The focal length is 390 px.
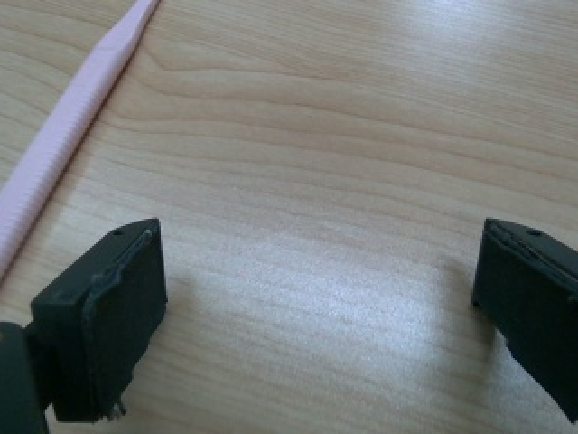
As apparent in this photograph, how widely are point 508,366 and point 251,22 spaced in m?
0.144

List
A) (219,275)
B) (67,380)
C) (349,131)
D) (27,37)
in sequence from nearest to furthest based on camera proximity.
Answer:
(67,380) → (219,275) → (349,131) → (27,37)

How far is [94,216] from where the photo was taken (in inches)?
4.66

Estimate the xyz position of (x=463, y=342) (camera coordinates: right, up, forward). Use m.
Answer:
(0.044, -0.032, 0.100)

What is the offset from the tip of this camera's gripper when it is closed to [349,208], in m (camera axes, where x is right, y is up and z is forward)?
(0.010, 0.009, 0.005)

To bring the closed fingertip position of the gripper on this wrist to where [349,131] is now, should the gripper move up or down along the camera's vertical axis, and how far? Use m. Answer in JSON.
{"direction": "up", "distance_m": 0.035}

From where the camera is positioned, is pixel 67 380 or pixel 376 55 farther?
pixel 376 55

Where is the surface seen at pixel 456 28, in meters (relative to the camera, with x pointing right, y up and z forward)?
(0.063, 0.072, 0.149)

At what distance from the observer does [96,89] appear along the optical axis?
133 mm

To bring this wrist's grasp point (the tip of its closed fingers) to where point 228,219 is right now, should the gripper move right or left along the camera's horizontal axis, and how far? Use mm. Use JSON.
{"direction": "left", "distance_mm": 26}

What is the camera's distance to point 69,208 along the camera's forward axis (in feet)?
0.392

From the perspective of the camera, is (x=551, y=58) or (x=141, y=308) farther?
(x=551, y=58)

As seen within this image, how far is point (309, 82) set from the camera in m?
0.139

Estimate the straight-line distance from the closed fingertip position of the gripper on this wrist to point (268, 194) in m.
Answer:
0.021

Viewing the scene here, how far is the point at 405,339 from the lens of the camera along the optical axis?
10.1cm

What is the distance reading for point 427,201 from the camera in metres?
0.117

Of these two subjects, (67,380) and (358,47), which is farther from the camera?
(358,47)

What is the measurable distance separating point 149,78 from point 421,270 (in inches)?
4.50

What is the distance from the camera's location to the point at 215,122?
0.133 meters

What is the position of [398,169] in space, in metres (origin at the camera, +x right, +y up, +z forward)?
(0.034, 0.015, 0.123)

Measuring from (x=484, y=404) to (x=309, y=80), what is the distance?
11.1 centimetres

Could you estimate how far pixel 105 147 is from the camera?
0.424 ft

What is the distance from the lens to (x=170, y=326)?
103 mm

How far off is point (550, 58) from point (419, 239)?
0.089 metres

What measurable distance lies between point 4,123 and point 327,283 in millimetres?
124

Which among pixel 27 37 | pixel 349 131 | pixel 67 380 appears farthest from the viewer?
pixel 27 37
